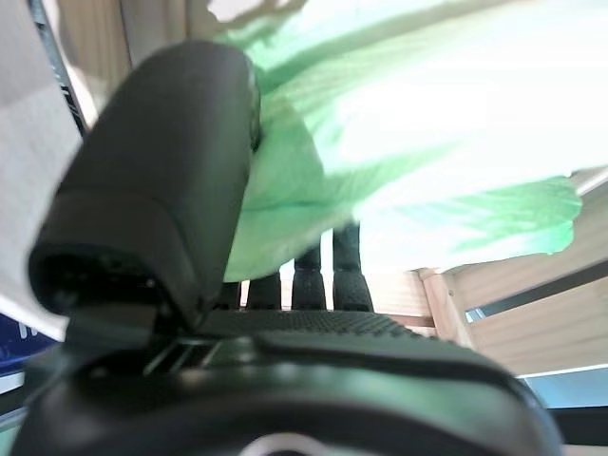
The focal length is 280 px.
The real-world distance between the spot at (463, 336) and the spot at (100, 354) is approximately 39.5 centimeters.
The spot at (434, 320) is at a depth of 36.5 centimeters.
For the spot at (463, 336) versus the spot at (100, 354), closer to the camera is the spot at (100, 354).
